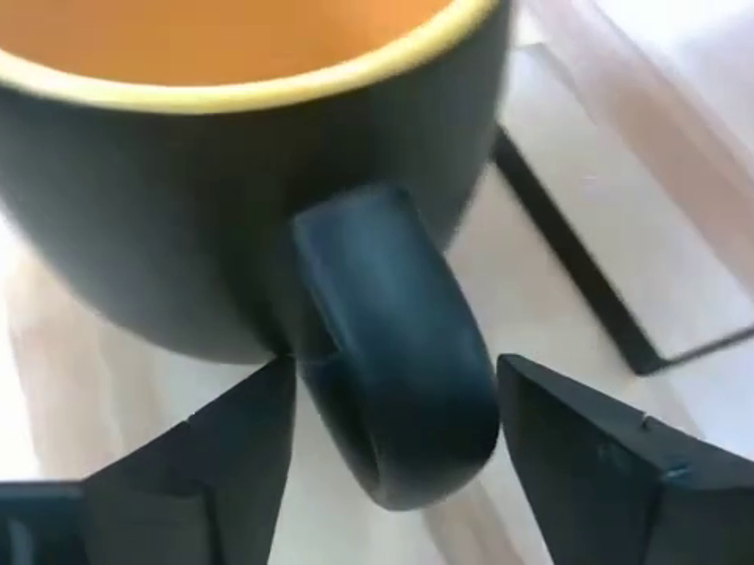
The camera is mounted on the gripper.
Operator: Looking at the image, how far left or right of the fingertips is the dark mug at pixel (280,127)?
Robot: To line the gripper up with the dark mug at pixel (280,127), it needs to move 0.019 m left.
